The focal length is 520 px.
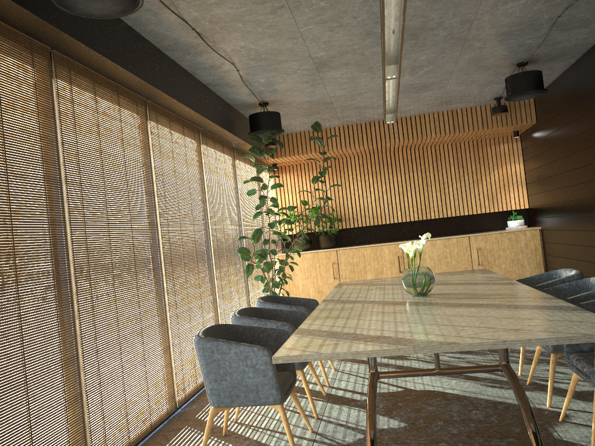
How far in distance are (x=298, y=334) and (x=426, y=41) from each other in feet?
12.2

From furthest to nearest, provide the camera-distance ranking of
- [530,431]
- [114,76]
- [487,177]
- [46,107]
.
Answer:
[487,177] > [114,76] > [46,107] > [530,431]

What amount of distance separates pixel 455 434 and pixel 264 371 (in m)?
1.50

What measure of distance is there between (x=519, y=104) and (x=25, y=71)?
7.98 meters

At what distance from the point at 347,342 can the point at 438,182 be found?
7.79 metres

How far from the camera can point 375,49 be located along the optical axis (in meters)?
5.60

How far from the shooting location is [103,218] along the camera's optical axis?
4.07m

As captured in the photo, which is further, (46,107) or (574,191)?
(574,191)

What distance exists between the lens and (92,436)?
360cm

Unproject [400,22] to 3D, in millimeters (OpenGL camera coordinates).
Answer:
(672, 1316, -3377)

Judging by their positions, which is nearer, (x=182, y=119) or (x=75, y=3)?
(x=75, y=3)

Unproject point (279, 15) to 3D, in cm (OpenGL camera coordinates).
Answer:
(-16, 181, -449)

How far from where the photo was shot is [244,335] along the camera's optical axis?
13.7 ft

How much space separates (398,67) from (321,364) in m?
3.03

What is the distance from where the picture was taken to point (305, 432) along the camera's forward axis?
4.11m

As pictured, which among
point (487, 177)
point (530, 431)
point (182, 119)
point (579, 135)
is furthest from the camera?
point (487, 177)

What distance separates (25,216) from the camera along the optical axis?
10.5 feet

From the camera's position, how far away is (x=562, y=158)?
25.5 feet

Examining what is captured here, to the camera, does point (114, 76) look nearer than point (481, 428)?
No

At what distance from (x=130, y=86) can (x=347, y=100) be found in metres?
3.80

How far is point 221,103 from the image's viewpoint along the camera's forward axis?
6.75 meters

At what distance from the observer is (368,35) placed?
16.9 ft

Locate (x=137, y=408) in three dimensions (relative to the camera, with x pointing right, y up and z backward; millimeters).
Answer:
(-1323, -1534, -4258)
